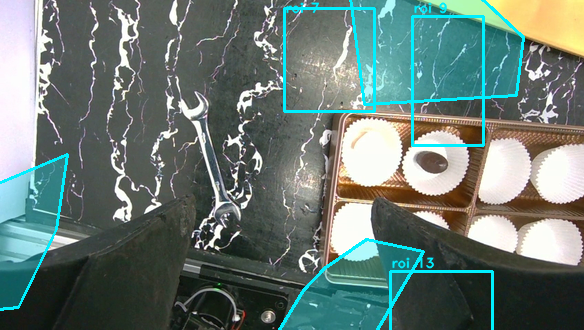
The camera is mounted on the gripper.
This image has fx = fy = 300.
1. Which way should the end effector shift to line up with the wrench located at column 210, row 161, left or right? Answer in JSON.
{"result": "left"}
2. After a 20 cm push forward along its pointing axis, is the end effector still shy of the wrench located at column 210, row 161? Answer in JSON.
{"result": false}
